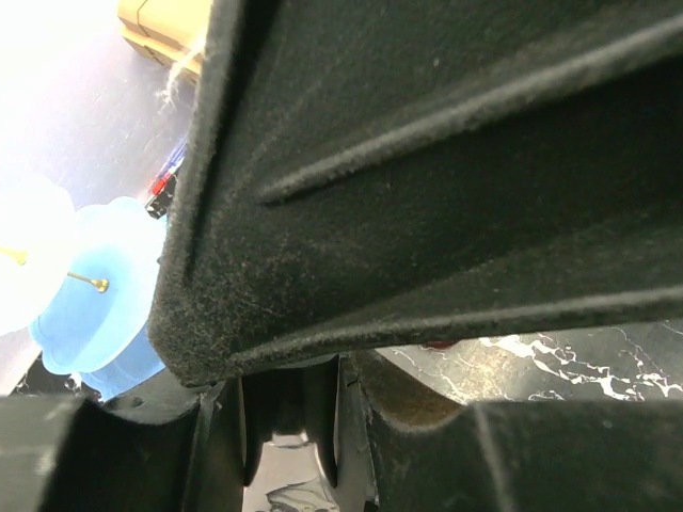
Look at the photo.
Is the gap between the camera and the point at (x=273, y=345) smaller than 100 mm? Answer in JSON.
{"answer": true}

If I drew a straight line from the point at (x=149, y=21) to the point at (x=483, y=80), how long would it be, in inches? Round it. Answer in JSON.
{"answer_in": 21}

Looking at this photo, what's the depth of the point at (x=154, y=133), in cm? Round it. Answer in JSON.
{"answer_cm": 66}

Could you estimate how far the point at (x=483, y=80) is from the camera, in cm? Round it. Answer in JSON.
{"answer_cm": 4}

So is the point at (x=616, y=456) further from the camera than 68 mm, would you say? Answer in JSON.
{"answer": false}

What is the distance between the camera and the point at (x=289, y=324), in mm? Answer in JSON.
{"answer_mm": 64}

